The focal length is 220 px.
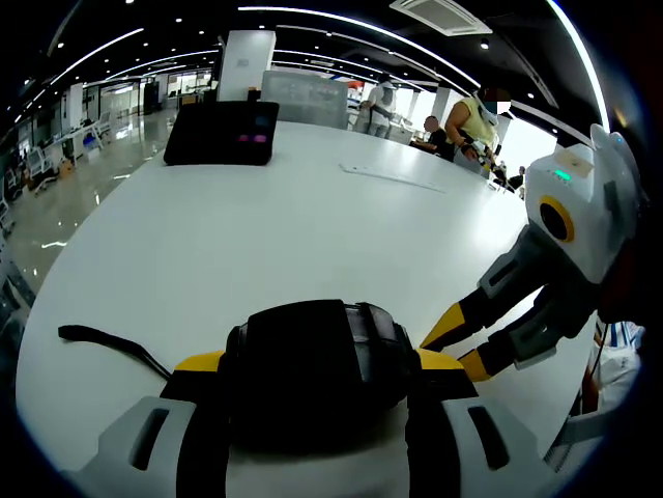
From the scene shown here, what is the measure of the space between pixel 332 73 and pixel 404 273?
21.898ft

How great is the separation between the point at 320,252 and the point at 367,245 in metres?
0.062

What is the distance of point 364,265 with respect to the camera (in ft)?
0.762

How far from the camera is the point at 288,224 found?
257 mm

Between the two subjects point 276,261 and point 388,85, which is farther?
point 388,85

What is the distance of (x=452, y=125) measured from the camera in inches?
42.90

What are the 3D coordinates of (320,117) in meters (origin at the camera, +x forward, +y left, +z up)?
(0.958, 0.028, 0.687)

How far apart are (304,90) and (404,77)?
19.805 ft

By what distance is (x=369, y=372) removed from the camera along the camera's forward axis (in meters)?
0.064

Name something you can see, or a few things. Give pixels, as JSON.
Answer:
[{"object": "black strap", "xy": [104, 338]}]

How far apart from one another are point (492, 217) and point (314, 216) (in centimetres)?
56.0

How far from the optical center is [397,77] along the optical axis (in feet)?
14.818

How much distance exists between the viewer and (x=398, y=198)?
1.302 feet

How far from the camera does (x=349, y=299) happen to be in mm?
193

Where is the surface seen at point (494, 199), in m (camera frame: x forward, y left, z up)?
(0.720, -0.728, 0.233)

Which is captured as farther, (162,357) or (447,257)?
(447,257)

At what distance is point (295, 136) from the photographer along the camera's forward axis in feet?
2.056

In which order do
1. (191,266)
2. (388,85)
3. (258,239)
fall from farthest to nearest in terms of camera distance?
(388,85) → (258,239) → (191,266)
